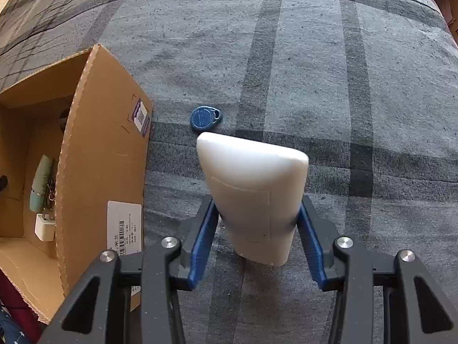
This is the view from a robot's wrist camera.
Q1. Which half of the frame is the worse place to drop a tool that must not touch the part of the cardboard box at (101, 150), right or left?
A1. left

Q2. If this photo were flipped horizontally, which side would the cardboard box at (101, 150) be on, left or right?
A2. right

